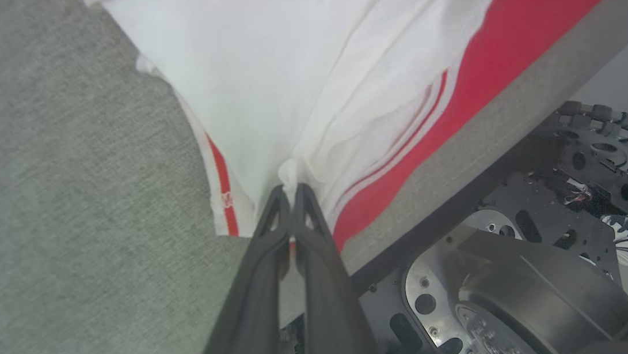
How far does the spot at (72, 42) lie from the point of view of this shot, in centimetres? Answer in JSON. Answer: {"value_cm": 9.4}
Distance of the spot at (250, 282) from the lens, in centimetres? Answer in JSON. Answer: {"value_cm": 6.7}
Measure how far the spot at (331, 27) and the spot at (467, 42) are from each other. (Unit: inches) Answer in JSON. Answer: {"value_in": 2.7}
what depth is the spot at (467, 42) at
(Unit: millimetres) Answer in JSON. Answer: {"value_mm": 134}
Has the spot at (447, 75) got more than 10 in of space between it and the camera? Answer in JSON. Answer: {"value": false}
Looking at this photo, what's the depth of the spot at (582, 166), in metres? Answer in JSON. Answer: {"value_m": 0.421}
